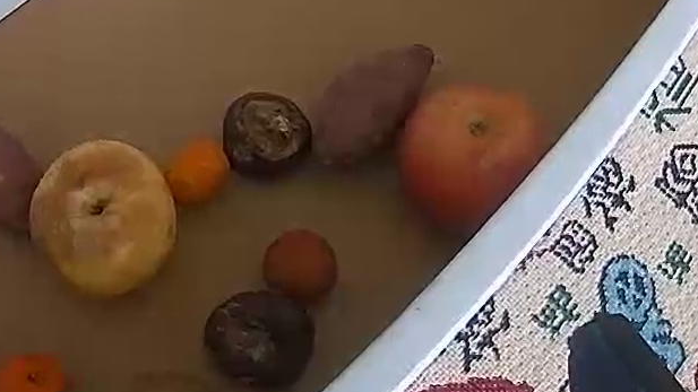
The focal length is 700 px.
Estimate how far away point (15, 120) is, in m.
0.359
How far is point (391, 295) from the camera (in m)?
0.295
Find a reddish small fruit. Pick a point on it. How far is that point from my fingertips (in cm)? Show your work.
Where the fingertips would meet: pixel (275, 311), depth ~ 12.9 cm
Reddish small fruit: pixel (471, 145), depth ~ 27.7 cm
Forward = object depth - fingertip depth = 27.7 - 12.9 = 14.8 cm
Right of the fingertips ~ 8.1 cm
Down from the fingertips ~ -2.6 cm
Straight-line distance = sqrt(forward**2 + right**2 + down**2) = sqrt(14.8**2 + 8.1**2 + (-2.6)**2) = 17.1 cm
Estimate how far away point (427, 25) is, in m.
0.372
